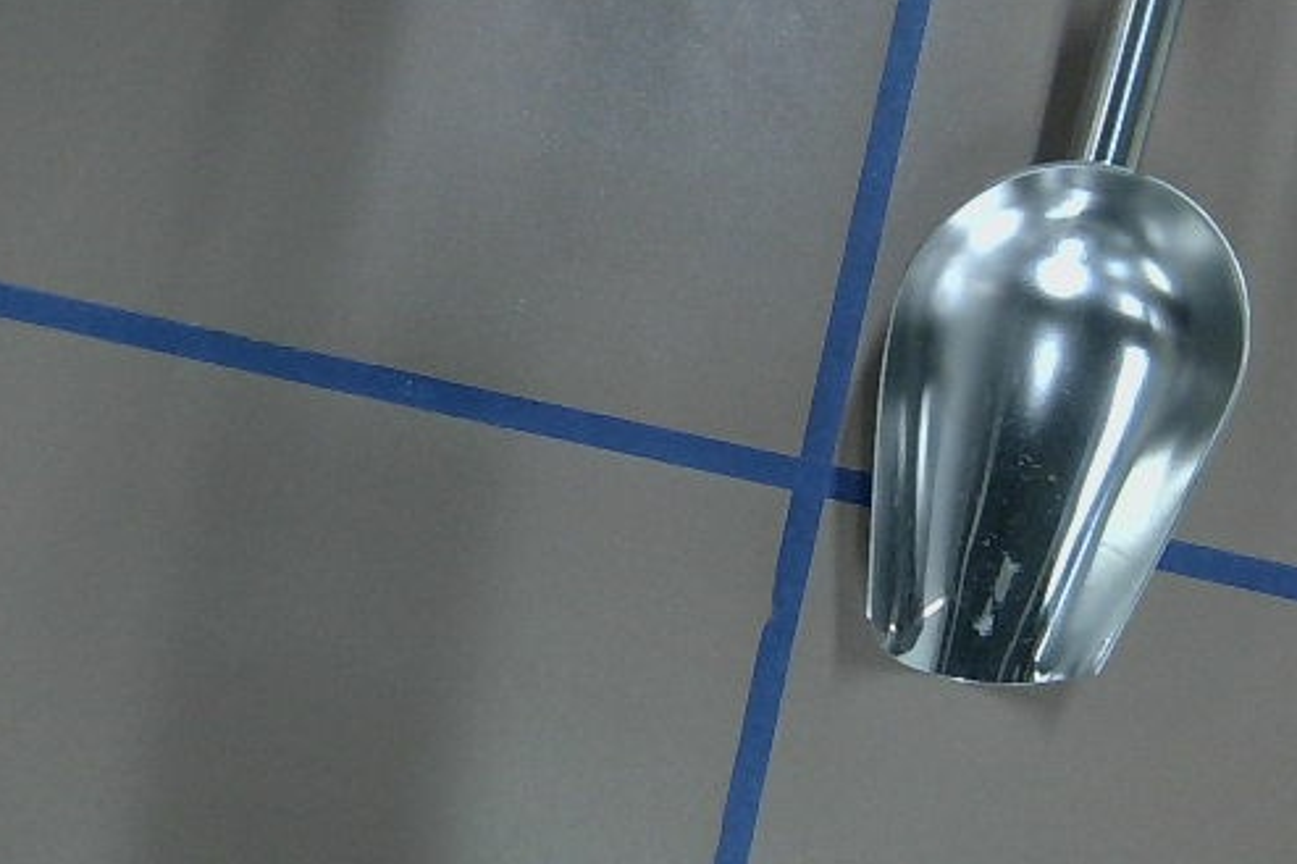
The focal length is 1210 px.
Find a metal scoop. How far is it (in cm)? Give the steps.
Pixel: (1056, 450)
Edges: (959, 210), (1249, 357)
Size in the image = sqrt((1249 - 959)^2 + (357 - 210)^2) = 325 px
Real size ≈ 8.6 cm
Depth = focal length * real size / size in the image = 1210 * 8.6 / 325 = 32.0 cm
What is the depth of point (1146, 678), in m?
0.362
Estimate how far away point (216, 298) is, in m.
0.356
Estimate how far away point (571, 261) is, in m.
0.361
